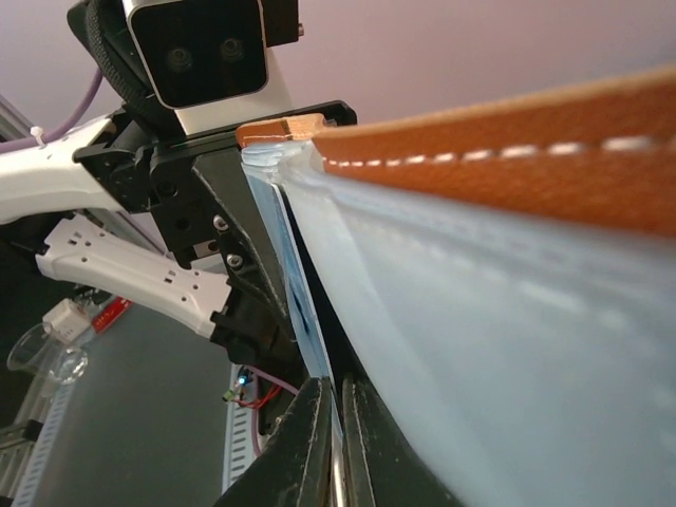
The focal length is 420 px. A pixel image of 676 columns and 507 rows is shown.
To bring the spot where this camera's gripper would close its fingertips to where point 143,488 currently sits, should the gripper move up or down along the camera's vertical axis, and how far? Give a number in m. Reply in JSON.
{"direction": "down", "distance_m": 0.279}

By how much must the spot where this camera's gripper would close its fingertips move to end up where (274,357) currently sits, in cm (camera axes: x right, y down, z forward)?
(-7.4, 9.6, 40.7)

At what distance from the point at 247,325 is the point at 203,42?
36.4 cm

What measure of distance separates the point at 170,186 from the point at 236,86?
5.2cm

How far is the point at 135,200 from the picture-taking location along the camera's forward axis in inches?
11.35

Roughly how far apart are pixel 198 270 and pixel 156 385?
0.284m

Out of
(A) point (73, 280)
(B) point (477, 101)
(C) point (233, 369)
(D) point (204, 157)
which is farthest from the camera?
(B) point (477, 101)

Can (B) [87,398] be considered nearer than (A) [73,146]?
No

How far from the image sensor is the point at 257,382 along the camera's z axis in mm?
550

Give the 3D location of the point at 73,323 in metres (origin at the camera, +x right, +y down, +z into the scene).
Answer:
(-0.507, 0.142, 0.797)

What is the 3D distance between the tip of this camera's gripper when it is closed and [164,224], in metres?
0.129

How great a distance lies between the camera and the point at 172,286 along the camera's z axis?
0.452m

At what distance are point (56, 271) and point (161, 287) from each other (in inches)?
4.00

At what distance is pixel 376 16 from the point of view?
22.43 inches

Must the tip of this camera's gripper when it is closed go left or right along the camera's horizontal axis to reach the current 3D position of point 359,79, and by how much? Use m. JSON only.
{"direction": "right", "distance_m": 0.037}

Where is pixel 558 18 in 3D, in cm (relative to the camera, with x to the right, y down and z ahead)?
(32.4, -33.7, 59.6)

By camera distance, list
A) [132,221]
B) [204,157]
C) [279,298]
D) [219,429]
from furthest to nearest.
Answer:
[132,221] > [219,429] > [204,157] > [279,298]

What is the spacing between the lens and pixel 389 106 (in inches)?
26.14

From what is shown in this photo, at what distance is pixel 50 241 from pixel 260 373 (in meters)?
0.276

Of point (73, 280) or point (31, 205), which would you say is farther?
point (73, 280)

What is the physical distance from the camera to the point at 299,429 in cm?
6.8

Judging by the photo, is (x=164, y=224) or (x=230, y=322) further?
(x=230, y=322)

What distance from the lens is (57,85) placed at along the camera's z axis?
1.948 ft

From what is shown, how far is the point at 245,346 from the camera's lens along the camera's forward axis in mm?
466

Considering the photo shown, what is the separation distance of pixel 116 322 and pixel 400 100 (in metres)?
0.664

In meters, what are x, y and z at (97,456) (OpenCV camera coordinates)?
(-0.351, 0.305, 0.606)

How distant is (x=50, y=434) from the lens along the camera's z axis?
678 mm
